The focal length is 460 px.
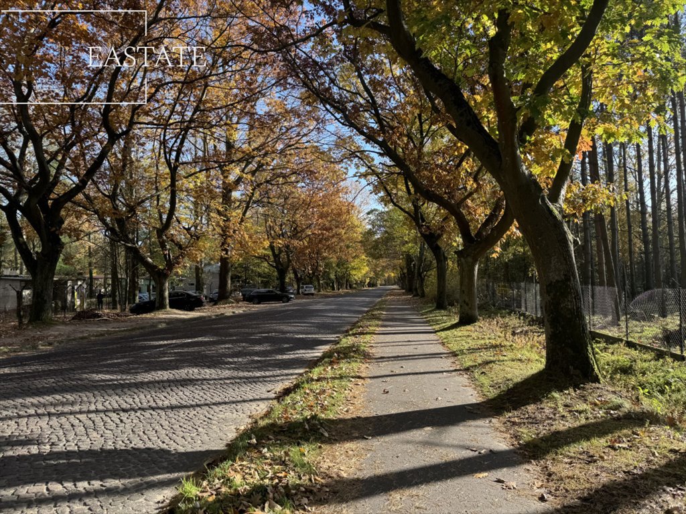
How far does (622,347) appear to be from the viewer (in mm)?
11031

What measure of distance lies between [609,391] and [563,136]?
8.10 metres

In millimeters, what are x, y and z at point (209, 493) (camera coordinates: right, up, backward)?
(-1123, -1990, -3852)

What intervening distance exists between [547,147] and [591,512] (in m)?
8.27

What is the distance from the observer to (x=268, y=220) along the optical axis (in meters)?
44.7

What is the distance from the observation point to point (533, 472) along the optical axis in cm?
425

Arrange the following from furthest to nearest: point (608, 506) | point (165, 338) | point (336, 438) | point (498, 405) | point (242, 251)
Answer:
point (242, 251), point (165, 338), point (498, 405), point (336, 438), point (608, 506)

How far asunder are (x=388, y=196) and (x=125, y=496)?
2060cm

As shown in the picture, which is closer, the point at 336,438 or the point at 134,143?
the point at 336,438

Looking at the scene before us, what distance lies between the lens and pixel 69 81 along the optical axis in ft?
52.6

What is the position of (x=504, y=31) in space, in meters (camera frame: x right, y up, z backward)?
(2.61, 3.65, -7.42)

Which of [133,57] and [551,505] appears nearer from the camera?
[551,505]

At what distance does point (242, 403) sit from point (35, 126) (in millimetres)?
17561

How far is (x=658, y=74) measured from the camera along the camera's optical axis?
770cm

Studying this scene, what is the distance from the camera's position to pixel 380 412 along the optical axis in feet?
20.5

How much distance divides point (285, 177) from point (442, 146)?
1214 cm

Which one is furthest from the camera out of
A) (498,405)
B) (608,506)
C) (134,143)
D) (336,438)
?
(134,143)

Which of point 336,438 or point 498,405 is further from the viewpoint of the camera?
point 498,405

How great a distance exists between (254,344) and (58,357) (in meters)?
4.74

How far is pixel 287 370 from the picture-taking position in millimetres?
9422

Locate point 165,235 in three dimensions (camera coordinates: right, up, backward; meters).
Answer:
(-10.10, 1.24, -26.12)

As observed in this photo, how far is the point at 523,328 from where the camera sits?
16.1 meters

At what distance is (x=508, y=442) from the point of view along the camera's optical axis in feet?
16.5
